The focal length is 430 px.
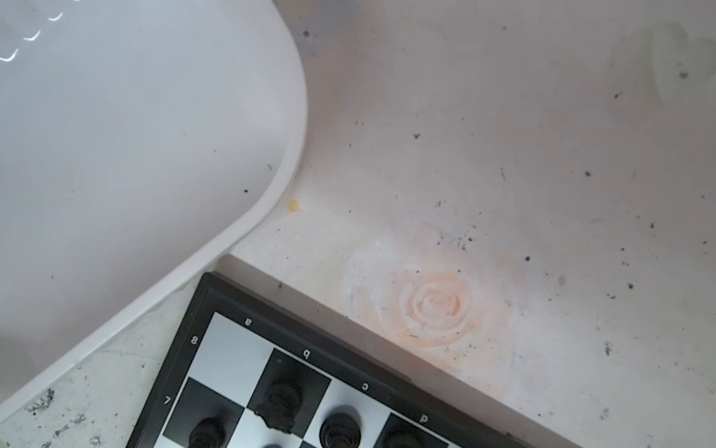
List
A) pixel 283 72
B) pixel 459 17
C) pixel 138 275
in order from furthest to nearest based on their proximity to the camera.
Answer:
1. pixel 459 17
2. pixel 138 275
3. pixel 283 72

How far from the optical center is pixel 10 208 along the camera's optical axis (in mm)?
216

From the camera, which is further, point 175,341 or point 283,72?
point 175,341

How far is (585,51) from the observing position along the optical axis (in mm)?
236

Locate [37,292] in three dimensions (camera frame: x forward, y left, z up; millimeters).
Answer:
(211, 170, -33)

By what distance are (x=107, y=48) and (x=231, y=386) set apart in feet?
0.560

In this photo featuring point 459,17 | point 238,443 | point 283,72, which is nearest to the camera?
point 283,72

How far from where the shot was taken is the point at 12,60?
0.729ft

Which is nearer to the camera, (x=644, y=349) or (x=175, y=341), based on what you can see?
(x=175, y=341)

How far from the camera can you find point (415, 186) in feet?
0.742

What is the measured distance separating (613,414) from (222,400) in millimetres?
197

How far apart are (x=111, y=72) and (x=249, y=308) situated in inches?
5.25

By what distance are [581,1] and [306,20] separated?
0.433ft

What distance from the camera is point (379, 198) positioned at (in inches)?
8.86

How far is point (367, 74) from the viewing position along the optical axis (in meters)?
0.232

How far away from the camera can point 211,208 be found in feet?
0.720

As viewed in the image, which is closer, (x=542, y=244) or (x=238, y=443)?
(x=238, y=443)

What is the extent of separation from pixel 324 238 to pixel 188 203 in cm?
7.2

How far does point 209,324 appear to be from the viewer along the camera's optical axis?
19.9 cm

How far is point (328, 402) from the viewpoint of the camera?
0.197m

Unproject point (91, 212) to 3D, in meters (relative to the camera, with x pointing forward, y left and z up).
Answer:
(0.217, 0.139, 0.005)

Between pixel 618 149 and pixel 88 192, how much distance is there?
26.7 cm

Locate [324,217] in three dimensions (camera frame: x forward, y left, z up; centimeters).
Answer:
(22.3, 1.9, 0.2)
